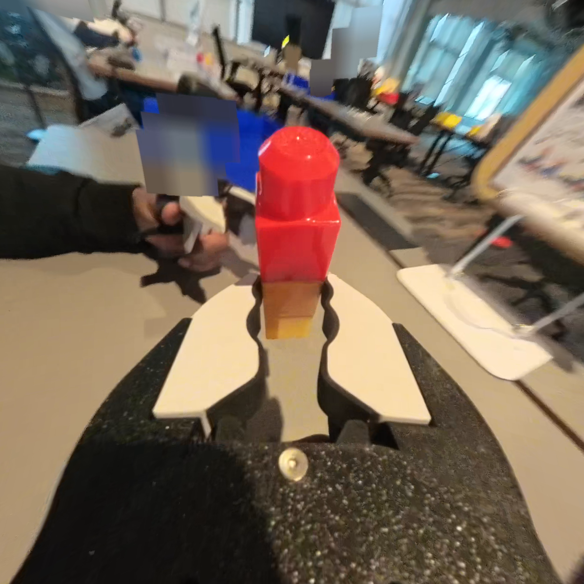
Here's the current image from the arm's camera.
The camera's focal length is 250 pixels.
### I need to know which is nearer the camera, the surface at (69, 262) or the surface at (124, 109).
the surface at (69, 262)

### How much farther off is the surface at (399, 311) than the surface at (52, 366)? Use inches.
6.5 inches

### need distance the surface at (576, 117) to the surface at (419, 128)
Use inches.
120.8 inches

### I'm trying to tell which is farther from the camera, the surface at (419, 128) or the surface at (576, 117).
the surface at (419, 128)

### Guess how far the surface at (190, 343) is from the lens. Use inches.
3.2 inches

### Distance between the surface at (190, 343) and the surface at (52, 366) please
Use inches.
9.0 inches

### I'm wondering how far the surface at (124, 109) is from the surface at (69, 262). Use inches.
64.8 inches

